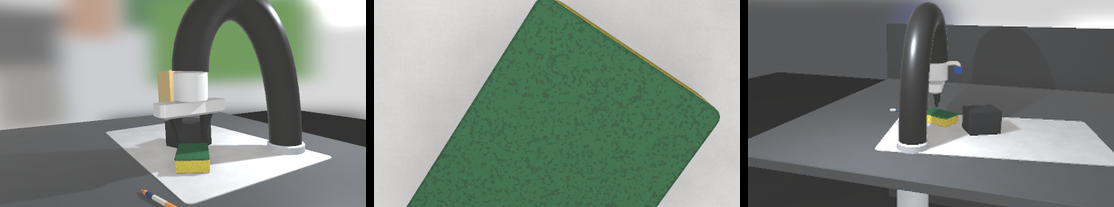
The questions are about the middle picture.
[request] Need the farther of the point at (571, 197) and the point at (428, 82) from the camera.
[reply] the point at (428, 82)
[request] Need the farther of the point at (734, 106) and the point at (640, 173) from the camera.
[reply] the point at (734, 106)
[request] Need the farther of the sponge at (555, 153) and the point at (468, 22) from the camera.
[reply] the point at (468, 22)
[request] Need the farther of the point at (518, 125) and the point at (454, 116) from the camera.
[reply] the point at (454, 116)
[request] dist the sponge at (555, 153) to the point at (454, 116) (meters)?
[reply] 0.057 m
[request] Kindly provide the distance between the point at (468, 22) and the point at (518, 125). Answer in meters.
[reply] 0.055 m
